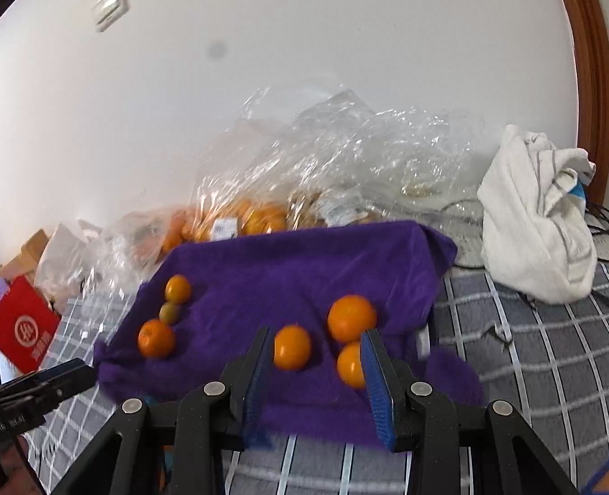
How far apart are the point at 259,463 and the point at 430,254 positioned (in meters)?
0.225

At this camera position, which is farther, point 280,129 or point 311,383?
point 280,129

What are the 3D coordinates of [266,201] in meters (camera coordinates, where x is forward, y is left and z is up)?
(0.416, 0.058, 0.070)

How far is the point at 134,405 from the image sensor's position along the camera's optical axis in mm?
62

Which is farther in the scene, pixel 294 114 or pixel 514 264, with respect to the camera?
pixel 294 114

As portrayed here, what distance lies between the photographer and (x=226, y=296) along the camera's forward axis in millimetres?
312

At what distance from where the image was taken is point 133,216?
1.445 ft

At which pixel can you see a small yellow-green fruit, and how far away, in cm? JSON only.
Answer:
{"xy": [170, 312], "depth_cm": 29.0}

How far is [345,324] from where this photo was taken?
0.210 m

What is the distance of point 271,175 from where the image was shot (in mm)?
410

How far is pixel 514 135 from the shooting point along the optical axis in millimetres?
310

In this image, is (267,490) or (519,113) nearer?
(267,490)

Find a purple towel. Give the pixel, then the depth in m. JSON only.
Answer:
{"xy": [292, 268], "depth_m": 0.319}

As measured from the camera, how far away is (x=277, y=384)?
8.11 inches

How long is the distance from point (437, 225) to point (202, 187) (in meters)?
0.360

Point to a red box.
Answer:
[20,330]

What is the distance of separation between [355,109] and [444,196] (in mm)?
173

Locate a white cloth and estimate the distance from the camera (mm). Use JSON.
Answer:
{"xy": [536, 238], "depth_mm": 170}

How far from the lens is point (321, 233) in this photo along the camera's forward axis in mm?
312

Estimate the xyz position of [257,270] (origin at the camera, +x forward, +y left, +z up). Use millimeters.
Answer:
(333, 57, -27)

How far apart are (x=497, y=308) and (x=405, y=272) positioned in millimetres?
96
